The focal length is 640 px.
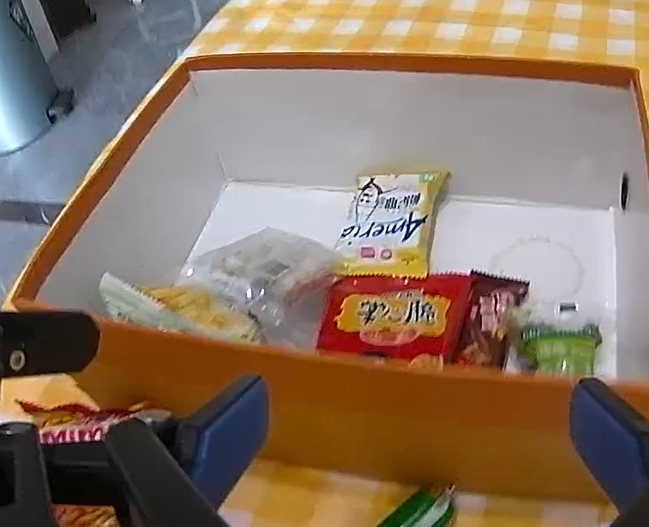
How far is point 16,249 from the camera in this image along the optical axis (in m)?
1.18

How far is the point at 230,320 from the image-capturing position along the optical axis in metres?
0.33

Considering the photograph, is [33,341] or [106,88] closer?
[33,341]

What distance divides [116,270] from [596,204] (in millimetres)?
315

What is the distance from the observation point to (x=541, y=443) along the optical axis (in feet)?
0.80

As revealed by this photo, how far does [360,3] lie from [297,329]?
45.8cm

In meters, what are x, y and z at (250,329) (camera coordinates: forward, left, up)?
(0.331, 0.038, -0.034)

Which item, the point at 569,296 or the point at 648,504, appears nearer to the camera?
the point at 648,504

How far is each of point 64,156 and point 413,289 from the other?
120.0cm

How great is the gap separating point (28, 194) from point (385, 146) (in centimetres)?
110.4

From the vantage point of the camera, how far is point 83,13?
1.82 m

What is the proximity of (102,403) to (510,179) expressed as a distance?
0.29 metres

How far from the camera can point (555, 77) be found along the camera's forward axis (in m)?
0.35

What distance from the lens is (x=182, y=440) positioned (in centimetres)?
10.1

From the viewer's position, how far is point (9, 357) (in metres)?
0.16

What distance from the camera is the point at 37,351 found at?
175mm

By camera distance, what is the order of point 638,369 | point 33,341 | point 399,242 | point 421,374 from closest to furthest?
point 33,341 < point 421,374 < point 638,369 < point 399,242

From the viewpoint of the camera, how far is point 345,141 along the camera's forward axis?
0.43 m

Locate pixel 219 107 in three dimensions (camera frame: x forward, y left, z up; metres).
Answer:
(0.442, 0.076, 0.109)

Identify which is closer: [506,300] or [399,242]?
[506,300]

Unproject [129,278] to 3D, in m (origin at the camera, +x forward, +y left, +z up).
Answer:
(0.390, 0.122, -0.010)

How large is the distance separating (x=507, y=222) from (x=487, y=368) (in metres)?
0.13

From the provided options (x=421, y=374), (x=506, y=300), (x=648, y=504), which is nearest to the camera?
(x=648, y=504)
